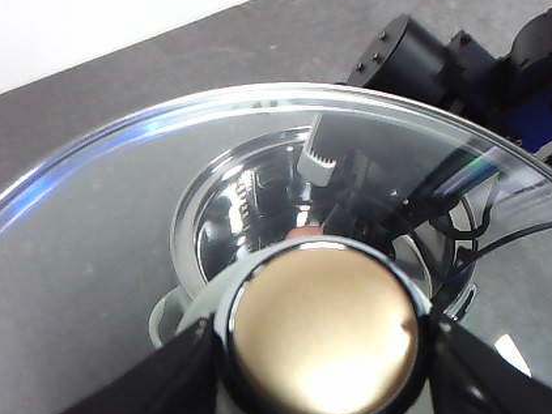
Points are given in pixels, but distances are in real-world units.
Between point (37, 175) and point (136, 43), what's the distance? 76.8 cm.
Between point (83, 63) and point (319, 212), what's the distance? 73.7 cm.
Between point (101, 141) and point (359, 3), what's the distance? 84.9 cm.
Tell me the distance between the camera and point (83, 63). 87.1 cm.
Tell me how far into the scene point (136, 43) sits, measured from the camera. 90.1 cm.
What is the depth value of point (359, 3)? 95.6 cm.
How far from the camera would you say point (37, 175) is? 18.2 cm.
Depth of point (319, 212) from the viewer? 22.5 cm.
